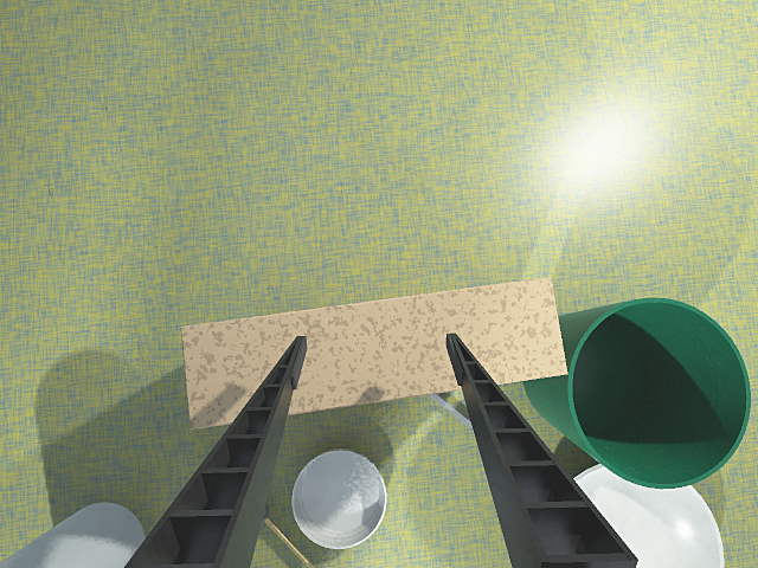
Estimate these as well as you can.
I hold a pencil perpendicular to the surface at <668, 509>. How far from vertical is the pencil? Roughly 37 deg.
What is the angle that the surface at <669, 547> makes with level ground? Roughly 30 deg.
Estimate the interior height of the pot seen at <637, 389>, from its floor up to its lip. Roughly 3.2 inches.
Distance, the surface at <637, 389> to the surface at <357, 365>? Roughly 9.8 inches.
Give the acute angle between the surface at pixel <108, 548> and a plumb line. Roughly 0 deg.
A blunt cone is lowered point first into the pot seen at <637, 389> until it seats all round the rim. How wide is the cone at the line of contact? Roughly 4.1 inches.
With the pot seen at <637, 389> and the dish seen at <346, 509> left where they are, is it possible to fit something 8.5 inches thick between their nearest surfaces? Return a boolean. False
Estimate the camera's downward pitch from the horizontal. Roughly 84 deg.
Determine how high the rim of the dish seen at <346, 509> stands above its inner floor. Roughly 0.6 inches.
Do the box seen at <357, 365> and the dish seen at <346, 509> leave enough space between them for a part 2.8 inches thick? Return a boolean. False
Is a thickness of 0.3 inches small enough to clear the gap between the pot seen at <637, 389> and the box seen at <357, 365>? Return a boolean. True
